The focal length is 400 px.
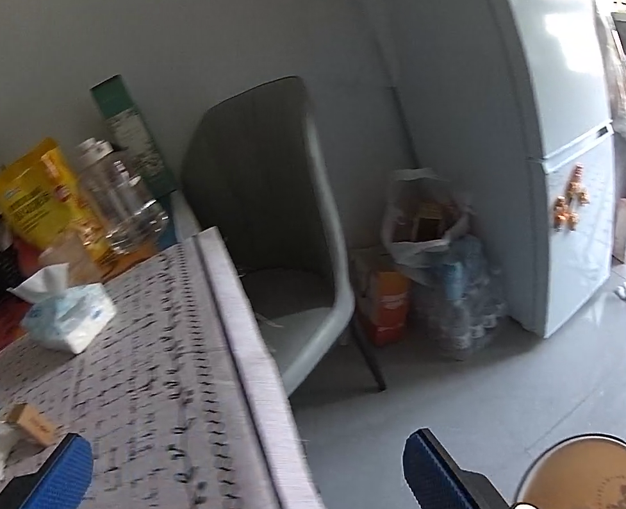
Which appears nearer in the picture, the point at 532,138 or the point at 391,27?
the point at 532,138

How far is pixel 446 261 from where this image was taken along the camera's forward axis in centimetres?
102.6

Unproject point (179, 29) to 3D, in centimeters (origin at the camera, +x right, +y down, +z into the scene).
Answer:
(-32.7, -63.5, 91.3)

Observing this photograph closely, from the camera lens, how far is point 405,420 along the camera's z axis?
39.86 inches

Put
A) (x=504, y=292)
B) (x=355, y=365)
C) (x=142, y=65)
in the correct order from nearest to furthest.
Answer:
(x=142, y=65)
(x=504, y=292)
(x=355, y=365)

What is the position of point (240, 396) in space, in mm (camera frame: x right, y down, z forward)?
(-55, 111, 290)

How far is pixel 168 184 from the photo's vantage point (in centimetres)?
99.3

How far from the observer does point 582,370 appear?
932mm

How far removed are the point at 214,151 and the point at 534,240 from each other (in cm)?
87.9

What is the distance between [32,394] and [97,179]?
1.349ft

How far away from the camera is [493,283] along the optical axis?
1104 mm

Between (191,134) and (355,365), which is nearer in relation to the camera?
(191,134)

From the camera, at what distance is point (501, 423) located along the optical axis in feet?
2.966

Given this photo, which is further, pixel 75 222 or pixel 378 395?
pixel 378 395

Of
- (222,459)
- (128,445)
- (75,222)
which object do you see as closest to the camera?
(222,459)

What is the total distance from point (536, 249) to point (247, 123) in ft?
2.685

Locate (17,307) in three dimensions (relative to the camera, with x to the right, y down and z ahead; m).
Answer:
(-0.687, 0.100, 0.730)

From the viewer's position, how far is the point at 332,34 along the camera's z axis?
1.059 m

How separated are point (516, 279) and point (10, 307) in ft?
4.572

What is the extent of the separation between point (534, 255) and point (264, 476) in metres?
0.999

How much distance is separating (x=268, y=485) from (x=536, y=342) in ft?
3.752

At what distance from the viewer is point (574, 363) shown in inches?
37.86

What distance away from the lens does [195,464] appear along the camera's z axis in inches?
9.50
